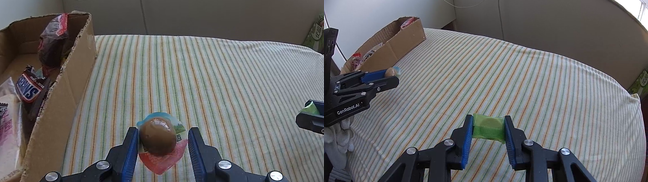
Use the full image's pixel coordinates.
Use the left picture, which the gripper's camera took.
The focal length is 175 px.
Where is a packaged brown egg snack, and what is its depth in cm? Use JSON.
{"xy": [158, 135], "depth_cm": 11.0}
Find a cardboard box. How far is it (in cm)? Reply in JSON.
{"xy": [59, 97], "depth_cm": 11.8}
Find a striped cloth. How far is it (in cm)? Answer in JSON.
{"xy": [223, 83], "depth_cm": 21.5}
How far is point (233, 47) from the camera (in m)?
0.274
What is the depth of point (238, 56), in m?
0.258
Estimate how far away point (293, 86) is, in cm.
22.4
